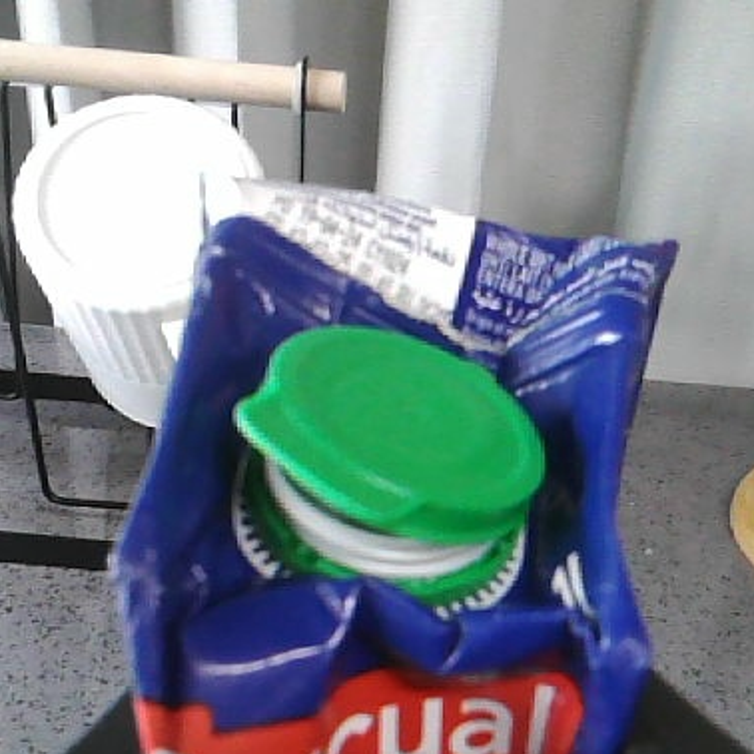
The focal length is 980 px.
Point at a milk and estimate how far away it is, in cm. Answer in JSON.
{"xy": [372, 661], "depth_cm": 8.1}
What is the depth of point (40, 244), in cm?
28.5
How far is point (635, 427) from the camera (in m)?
0.501
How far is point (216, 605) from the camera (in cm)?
7.9
